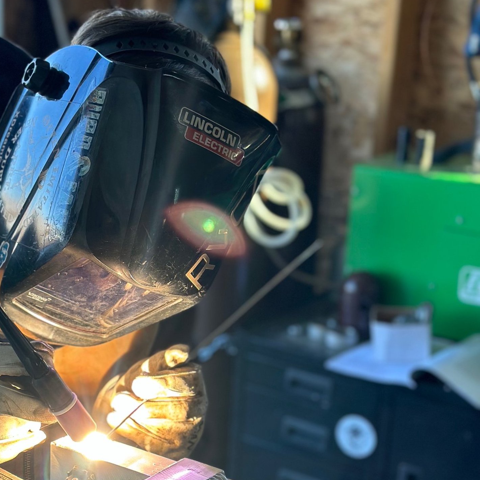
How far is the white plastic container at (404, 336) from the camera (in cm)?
231.8
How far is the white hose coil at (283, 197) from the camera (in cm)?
271.9
